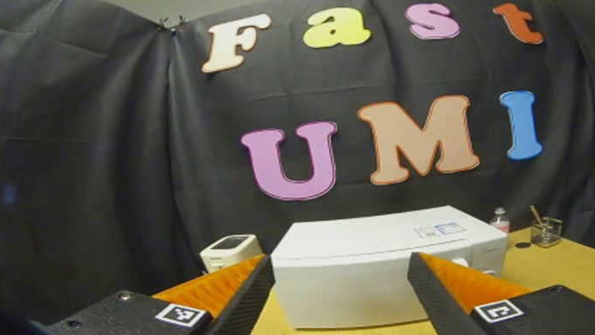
* **shallower of the white microwave oven at (379, 269) and the spot at (136, 145):** white microwave oven at (379, 269)
* **the white microwave oven at (379, 269) → the spot at (251, 215) length (centimeters):** 55.3
* **the spot at (443, 326)-the spot at (251, 215) closer to camera:** spot at (443, 326)
* **the spot at (489, 213) to the spot at (509, 258) straight line (centimeters):** 19.1
* **the spot at (509, 258) distance from lens (centimeters):** 57.6
